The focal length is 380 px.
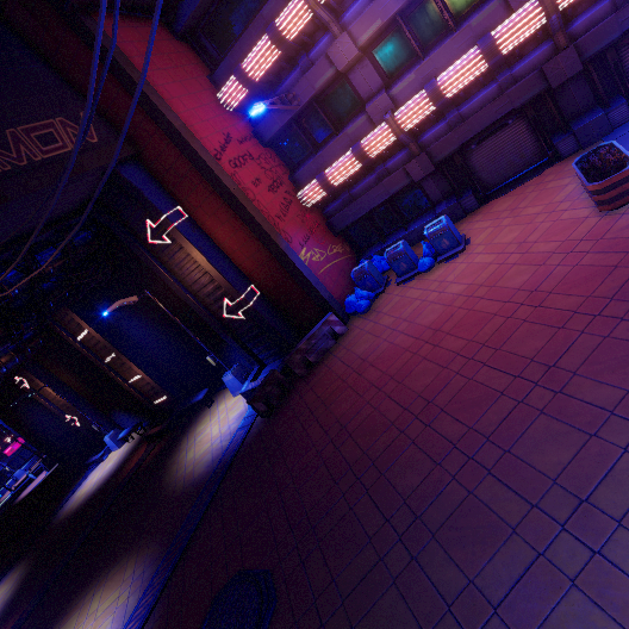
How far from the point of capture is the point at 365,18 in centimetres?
1203

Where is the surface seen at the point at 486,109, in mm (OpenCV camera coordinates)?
(5767, -6868, 12380)

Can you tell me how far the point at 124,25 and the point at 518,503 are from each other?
54.5ft

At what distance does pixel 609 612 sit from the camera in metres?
3.92

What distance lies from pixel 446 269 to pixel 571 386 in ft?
22.2

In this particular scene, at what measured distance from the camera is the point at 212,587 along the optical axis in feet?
28.1

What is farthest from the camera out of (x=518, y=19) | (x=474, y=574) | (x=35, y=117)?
(x=35, y=117)

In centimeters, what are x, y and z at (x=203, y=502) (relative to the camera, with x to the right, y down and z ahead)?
(-330, 560, 1164)

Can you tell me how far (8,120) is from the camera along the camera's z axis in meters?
10.6

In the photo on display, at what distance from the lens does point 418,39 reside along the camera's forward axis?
40.7 ft

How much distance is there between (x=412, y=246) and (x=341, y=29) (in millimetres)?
8181

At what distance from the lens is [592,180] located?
8796 millimetres

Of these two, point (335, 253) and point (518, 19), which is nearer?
point (518, 19)

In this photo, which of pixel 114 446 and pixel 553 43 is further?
pixel 114 446

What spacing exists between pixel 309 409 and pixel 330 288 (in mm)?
5206

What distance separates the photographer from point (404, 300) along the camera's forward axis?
12.7 m

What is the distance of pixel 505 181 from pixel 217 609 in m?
15.5

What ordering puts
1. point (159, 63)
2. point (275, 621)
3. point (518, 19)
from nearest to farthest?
point (275, 621) < point (518, 19) < point (159, 63)

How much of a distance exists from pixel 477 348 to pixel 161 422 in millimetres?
18581

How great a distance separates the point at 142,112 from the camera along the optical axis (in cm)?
1230

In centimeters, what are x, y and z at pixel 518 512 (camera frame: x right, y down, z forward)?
(287, 277, 526)

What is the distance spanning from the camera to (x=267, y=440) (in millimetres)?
11966

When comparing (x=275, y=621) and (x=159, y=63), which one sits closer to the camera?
(x=275, y=621)
